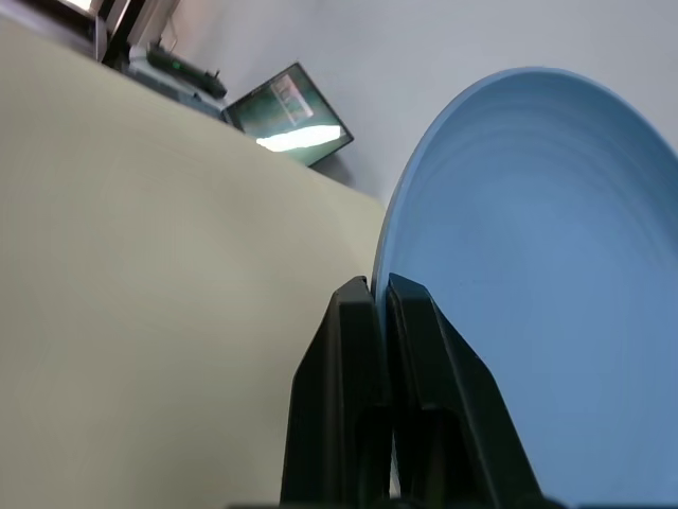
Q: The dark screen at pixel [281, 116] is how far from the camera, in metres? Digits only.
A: 0.903
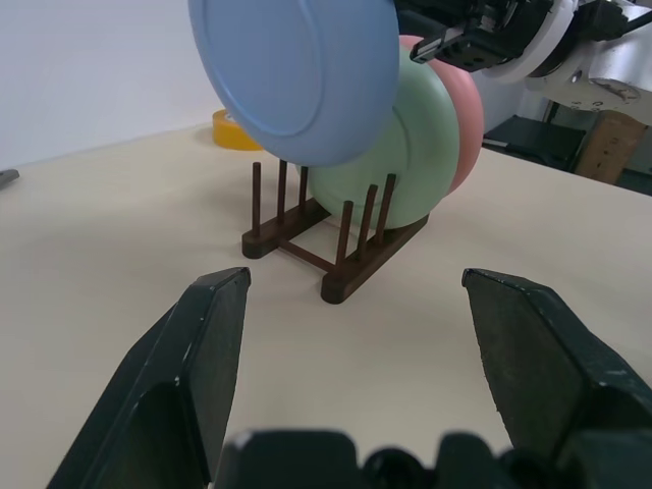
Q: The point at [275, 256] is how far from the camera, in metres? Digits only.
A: 0.385
